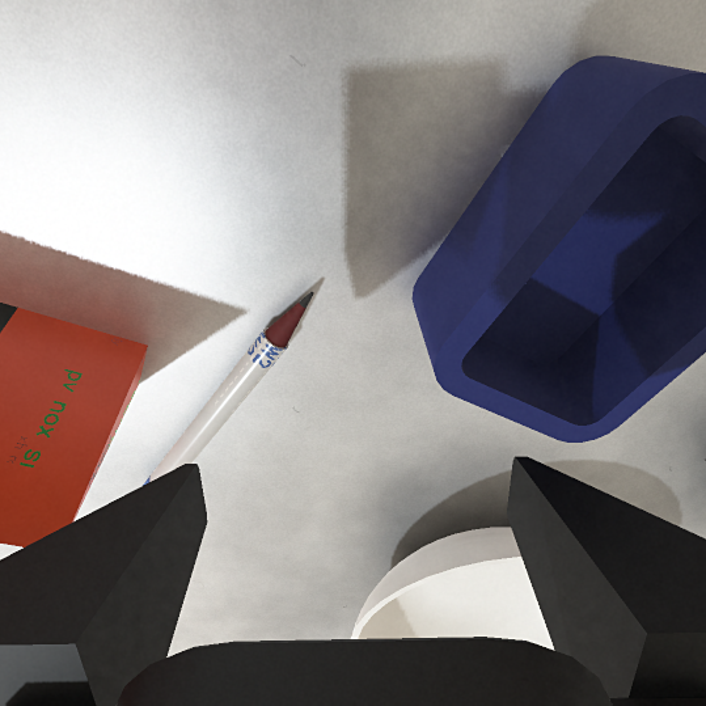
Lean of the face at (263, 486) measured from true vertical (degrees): 90
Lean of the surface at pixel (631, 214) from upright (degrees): 90
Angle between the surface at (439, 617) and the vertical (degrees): 61
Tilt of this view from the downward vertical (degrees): 36
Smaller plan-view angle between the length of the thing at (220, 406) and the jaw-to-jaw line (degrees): 51
